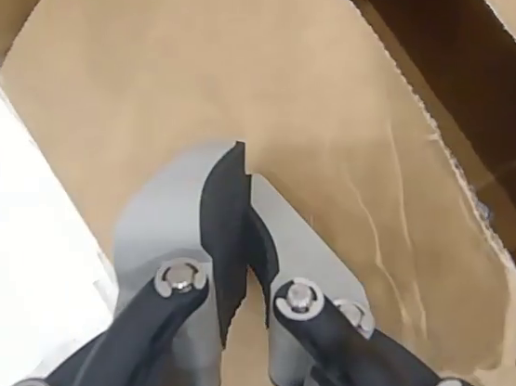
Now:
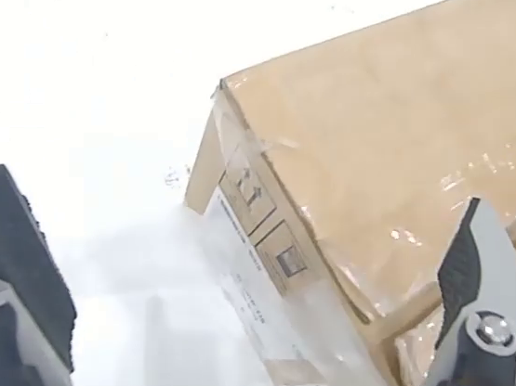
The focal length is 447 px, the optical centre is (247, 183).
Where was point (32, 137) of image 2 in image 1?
out of view
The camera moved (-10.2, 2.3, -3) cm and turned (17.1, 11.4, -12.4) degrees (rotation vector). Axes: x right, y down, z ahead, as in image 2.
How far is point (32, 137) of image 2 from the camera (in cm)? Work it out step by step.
Same point in image 1: out of view, so can't triangulate
Depth ≈ 32.6 cm
